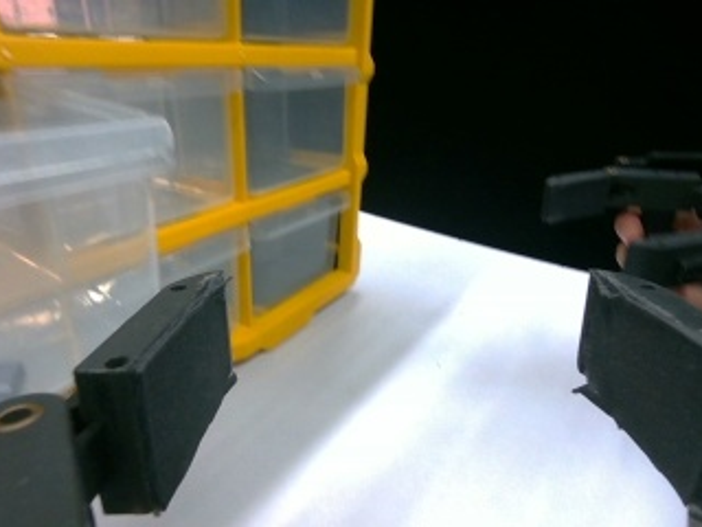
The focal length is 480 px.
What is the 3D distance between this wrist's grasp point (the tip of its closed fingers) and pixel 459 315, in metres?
0.335

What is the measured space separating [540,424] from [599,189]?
15.7 centimetres

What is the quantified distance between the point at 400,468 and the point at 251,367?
13.3 cm

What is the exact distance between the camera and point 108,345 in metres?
0.072

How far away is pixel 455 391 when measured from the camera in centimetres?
33.7

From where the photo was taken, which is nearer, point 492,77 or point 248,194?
point 248,194

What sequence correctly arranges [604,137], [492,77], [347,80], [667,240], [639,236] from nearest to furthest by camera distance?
[667,240], [639,236], [347,80], [604,137], [492,77]

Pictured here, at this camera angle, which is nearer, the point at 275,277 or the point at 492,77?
the point at 275,277

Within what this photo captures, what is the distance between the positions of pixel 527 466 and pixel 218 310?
254 mm

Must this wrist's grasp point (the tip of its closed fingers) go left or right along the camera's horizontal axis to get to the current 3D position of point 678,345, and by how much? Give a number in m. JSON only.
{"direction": "right", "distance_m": 0.038}

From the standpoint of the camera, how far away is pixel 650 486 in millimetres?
271

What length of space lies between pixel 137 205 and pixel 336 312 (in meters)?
0.291

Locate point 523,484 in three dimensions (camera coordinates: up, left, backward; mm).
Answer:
(-126, -99, -268)

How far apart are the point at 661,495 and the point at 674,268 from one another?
156 millimetres

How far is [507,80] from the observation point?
1.033m

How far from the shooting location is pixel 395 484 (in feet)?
0.864

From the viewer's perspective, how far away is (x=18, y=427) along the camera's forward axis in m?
0.060

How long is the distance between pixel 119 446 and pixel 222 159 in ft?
0.803

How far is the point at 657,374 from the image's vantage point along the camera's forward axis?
7.8cm

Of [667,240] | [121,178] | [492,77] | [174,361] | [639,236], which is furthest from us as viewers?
[492,77]

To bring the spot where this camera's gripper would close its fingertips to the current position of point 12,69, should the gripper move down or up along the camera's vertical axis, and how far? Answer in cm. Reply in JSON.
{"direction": "up", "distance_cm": 8.0}

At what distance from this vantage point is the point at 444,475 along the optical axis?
0.270 metres

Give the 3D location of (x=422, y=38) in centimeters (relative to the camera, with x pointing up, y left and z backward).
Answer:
(53.5, -17.0, -111.8)

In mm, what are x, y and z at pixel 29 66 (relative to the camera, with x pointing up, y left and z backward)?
(76, 124, -186)

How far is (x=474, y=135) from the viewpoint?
3.646ft

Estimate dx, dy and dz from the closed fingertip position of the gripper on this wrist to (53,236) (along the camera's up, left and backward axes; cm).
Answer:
(1.4, 9.3, -1.5)

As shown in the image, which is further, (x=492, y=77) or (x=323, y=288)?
(x=492, y=77)
